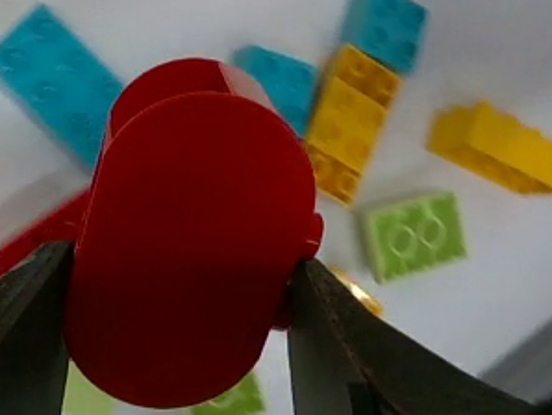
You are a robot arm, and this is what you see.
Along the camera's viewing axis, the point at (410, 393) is 0.08 metres out.
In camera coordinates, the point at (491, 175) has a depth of 0.36 metres.
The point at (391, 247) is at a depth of 0.32 metres.
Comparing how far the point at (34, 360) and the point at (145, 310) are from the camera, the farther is the point at (145, 310).
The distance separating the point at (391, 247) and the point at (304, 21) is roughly 0.11 metres.
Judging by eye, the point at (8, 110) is 0.27 metres from the camera.
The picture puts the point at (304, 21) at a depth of 0.32 metres.
